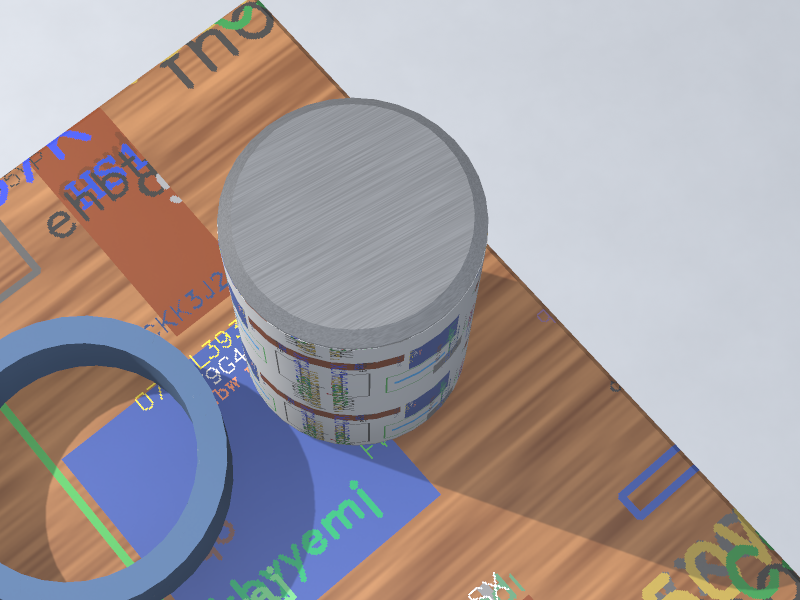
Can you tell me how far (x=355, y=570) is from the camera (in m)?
0.511

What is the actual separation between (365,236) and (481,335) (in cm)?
11.7

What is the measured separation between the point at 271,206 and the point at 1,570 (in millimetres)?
146

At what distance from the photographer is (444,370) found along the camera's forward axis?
48.4 cm

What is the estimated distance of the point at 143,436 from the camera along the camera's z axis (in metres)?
0.525

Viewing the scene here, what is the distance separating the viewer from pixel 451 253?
430 mm

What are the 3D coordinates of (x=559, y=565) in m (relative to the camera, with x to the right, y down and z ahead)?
(0.051, 0.085, 0.513)

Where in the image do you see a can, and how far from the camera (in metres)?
(353, 266), 0.428 metres

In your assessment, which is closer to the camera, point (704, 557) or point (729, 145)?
point (704, 557)

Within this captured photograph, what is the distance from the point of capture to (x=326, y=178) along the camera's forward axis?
437 millimetres

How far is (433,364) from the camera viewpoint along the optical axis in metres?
0.466

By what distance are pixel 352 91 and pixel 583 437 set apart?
3.535ft

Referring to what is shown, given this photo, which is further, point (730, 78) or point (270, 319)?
point (730, 78)

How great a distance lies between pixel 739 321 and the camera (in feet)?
4.914

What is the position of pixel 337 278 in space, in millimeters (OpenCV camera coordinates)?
(-17, -6, 427)

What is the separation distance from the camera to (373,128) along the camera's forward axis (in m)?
0.442

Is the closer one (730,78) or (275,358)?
(275,358)

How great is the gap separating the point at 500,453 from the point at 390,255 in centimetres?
11.9
